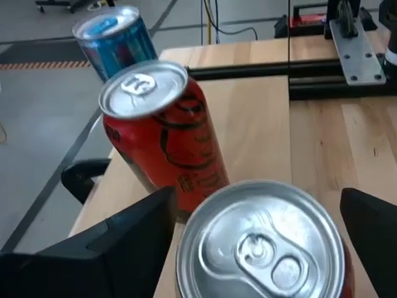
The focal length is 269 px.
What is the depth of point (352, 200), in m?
0.097
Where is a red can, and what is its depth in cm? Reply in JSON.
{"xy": [167, 136], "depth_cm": 15.2}
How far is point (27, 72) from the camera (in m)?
2.448
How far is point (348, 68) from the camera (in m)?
0.378
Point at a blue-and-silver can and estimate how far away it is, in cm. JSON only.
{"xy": [117, 37], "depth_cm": 19.5}
